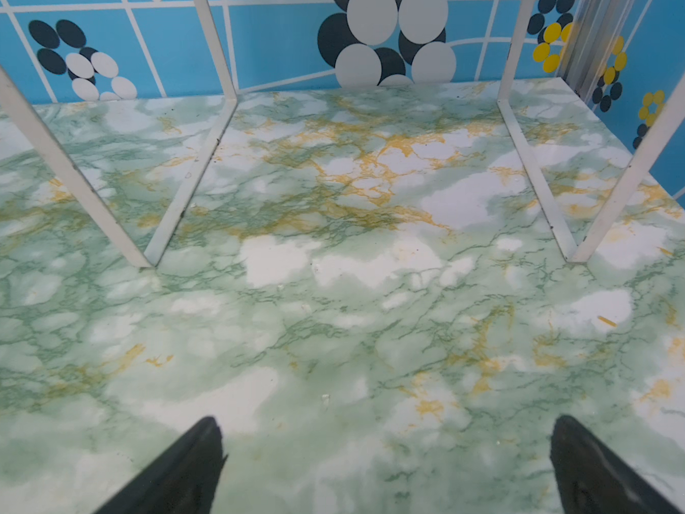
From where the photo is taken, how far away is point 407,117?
0.329 m

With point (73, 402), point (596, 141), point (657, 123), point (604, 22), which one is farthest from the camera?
point (604, 22)

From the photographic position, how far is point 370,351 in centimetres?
19.0

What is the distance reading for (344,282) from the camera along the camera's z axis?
0.219m

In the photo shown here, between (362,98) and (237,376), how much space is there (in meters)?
0.288

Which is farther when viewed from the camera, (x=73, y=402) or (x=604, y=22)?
(x=604, y=22)

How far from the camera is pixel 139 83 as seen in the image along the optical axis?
421 mm

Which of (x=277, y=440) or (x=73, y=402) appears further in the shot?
(x=73, y=402)

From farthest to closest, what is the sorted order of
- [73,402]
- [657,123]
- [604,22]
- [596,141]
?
1. [604,22]
2. [596,141]
3. [73,402]
4. [657,123]

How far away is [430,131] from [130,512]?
0.312 meters

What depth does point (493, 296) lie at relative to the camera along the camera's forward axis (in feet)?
0.662

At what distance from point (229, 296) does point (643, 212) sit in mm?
298

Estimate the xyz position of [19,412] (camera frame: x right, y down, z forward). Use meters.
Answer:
(-0.156, 0.070, 0.194)

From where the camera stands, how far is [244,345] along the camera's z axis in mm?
201

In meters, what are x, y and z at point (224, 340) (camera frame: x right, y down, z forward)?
(-0.064, 0.043, 0.204)

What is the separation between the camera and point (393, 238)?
0.237 meters

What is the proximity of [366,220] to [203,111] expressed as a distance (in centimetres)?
22.9

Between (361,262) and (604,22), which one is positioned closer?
(361,262)

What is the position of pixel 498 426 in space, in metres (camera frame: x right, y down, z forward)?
(0.037, 0.037, 0.078)

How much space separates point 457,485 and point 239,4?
43.4 centimetres

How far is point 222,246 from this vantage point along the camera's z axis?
24.7 cm

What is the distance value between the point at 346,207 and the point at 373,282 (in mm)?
68

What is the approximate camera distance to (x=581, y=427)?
7.4 centimetres
